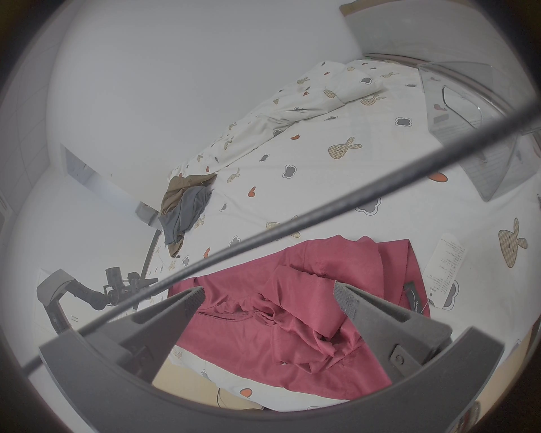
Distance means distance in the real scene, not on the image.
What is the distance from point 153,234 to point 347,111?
3481mm

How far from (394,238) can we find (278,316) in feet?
0.678

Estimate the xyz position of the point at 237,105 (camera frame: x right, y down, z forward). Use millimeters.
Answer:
(-240, -825, 907)

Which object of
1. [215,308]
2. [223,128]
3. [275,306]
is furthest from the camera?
[223,128]

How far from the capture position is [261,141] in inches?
24.52

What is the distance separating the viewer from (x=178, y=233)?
0.640 meters

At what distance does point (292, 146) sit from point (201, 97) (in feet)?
3.135

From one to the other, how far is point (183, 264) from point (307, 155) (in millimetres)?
603

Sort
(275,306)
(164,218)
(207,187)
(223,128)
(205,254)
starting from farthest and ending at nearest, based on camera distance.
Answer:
(223,128) → (207,187) → (164,218) → (205,254) → (275,306)

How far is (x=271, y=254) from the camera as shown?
0.934 ft

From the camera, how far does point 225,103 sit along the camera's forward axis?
34.97 inches

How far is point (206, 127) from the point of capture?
1036 mm

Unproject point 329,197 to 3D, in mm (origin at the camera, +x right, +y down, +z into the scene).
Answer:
(122, -40, 285)

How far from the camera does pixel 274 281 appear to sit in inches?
8.21

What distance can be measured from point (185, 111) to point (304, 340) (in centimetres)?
143.5

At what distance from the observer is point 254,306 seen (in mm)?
211

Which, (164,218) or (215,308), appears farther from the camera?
(164,218)

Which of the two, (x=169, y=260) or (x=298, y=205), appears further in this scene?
(x=169, y=260)

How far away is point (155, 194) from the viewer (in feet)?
5.414

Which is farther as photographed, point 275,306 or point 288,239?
point 288,239

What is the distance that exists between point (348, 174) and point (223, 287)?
1.245 feet

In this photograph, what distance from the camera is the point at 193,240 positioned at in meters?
0.575

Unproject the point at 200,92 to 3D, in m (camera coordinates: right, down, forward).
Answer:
(-0.508, -0.911, 0.803)
